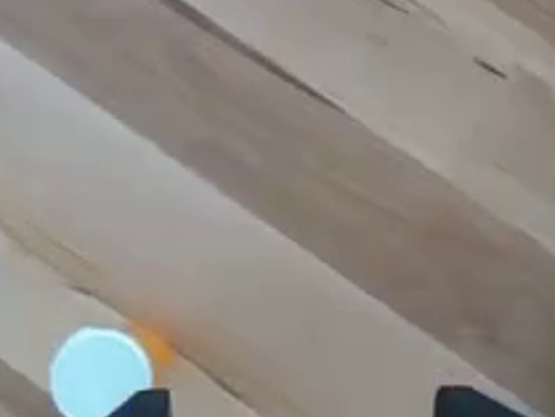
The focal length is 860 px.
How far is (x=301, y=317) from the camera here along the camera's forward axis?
0.931 feet

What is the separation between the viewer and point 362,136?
287mm

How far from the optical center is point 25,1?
28.9 cm

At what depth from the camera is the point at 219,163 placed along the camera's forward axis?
0.29 metres

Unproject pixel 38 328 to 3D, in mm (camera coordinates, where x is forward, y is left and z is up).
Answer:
(283, 80, -40)

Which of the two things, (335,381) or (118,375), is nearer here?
(118,375)

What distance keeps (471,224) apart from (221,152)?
8.5 centimetres

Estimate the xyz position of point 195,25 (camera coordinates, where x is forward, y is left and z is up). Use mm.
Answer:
(289, 28, 60)

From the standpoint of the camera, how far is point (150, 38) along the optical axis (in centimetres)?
28.9

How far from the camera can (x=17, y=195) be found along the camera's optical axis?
0.938ft

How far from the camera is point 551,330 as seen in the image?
0.28m

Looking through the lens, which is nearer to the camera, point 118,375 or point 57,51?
point 118,375

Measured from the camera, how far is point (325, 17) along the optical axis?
28.9cm

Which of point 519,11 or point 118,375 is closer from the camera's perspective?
point 118,375

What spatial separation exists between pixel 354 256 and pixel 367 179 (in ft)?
0.08

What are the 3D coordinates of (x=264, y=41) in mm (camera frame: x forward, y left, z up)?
(289, 5, 55)

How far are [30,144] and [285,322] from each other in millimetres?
104

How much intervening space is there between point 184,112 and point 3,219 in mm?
70

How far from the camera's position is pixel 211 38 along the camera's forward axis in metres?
0.29

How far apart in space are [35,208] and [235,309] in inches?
2.94

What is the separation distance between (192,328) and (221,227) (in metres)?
0.04
